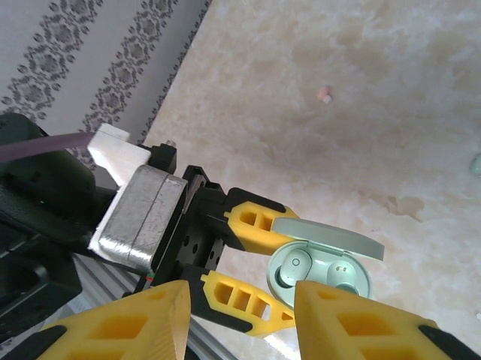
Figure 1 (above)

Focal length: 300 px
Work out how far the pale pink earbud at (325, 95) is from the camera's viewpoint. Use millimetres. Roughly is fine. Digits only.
438

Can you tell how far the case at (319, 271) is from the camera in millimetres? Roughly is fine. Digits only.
170

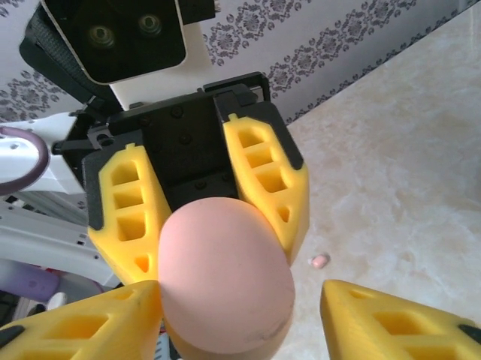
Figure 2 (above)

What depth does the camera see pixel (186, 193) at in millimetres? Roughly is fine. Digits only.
158

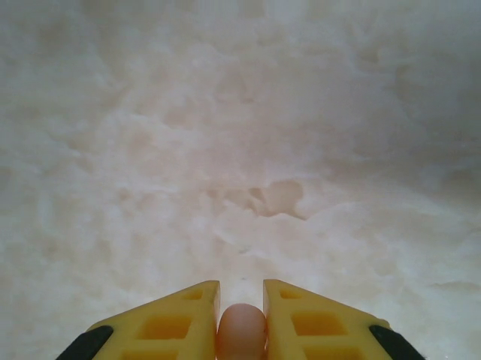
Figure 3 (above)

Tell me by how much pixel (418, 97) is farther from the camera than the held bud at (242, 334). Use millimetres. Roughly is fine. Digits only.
97

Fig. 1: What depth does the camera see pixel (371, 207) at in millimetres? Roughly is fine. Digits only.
372

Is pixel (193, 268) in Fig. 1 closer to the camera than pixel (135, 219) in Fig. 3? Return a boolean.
true

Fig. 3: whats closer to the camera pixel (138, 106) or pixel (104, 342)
pixel (104, 342)

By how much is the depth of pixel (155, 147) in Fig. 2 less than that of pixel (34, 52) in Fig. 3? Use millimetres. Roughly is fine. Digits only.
205

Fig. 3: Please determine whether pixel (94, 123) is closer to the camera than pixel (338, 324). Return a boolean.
false

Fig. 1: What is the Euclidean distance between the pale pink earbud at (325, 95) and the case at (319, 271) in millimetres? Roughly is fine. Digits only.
333

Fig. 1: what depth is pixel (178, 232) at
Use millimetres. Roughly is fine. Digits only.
181

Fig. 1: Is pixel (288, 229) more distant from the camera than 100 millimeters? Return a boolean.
true

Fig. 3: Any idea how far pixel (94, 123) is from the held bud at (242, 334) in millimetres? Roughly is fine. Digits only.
283

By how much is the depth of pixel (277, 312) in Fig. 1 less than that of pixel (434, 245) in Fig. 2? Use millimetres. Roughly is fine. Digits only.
195

